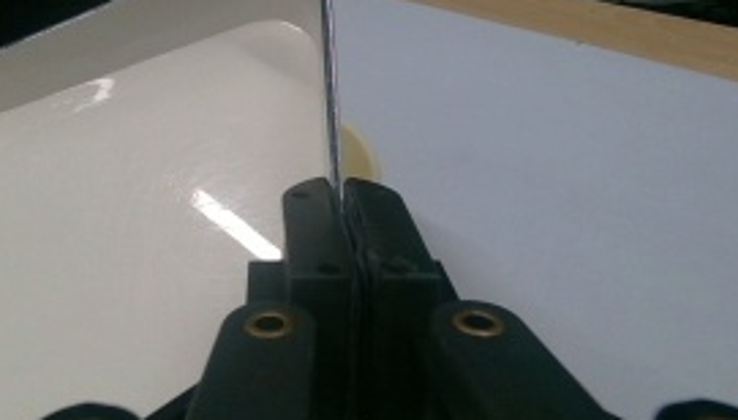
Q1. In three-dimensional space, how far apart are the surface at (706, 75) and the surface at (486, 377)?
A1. roughly 14.3 in

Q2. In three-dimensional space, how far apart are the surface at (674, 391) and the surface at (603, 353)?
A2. roughly 1.0 in

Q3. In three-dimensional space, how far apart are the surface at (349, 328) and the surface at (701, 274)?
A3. roughly 9.0 in

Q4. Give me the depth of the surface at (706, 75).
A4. 14.4 in or so.

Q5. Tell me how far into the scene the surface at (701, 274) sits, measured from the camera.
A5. 10.3 in from the camera.

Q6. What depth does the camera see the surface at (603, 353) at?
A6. Approximately 9.4 in.

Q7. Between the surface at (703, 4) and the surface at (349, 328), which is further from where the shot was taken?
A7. The surface at (703, 4) sits farther back.

